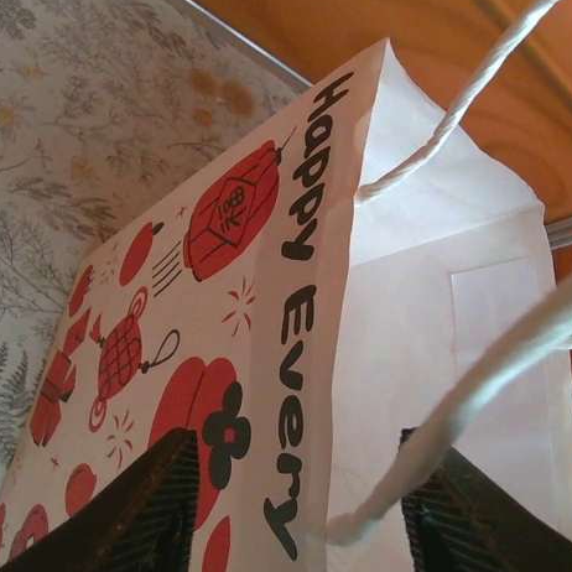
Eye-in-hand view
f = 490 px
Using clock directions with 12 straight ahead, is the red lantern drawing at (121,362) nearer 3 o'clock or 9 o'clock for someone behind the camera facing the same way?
9 o'clock.
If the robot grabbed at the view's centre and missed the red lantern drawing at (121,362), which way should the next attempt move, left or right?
Left.
